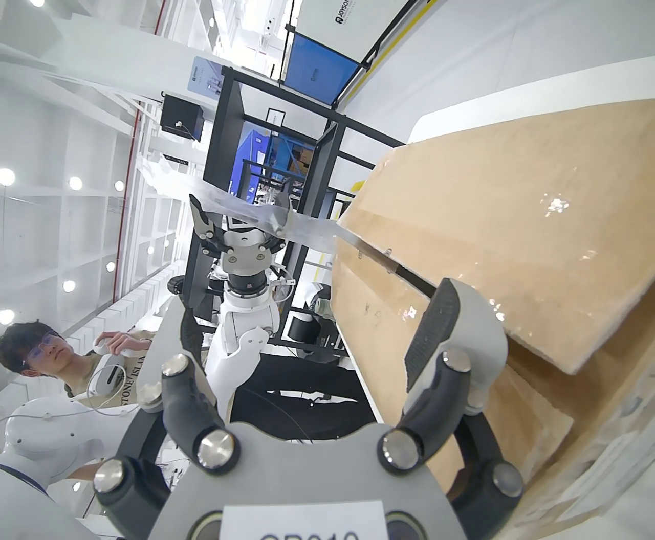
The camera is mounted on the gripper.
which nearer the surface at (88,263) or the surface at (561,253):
The surface at (561,253)
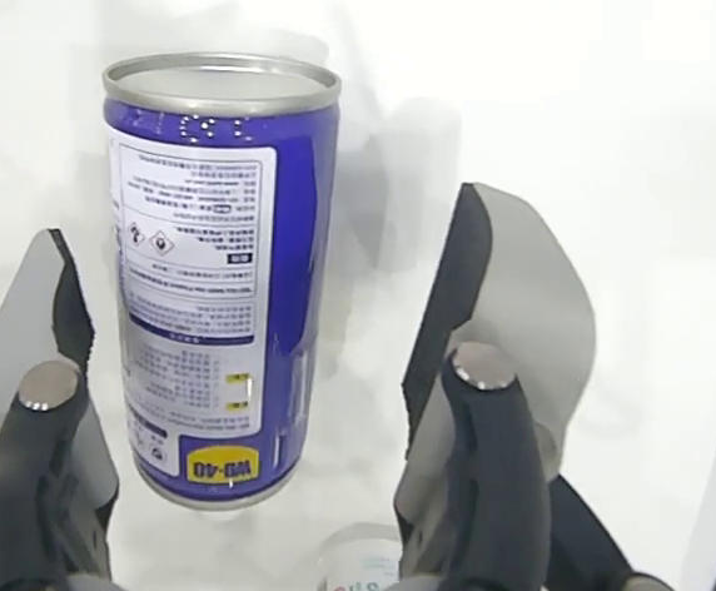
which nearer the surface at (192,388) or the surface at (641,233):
The surface at (192,388)
